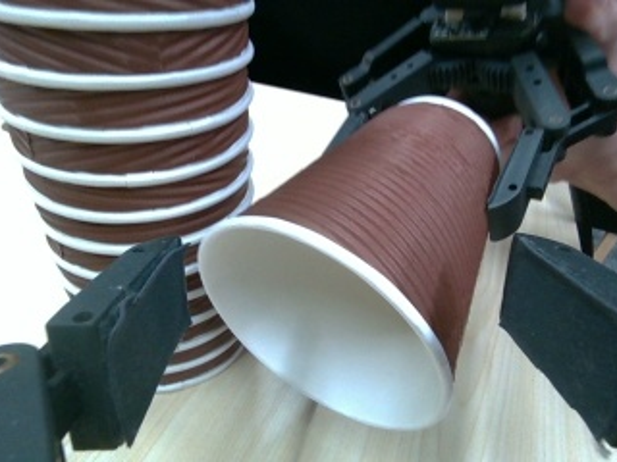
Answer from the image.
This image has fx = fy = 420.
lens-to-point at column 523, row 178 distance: 5.8 inches
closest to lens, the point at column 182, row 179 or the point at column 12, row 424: The point at column 12, row 424
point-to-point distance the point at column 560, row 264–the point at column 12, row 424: 3.5 inches
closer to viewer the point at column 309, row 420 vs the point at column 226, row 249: The point at column 226, row 249
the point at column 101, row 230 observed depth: 5.6 inches
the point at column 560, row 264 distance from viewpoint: 3.0 inches
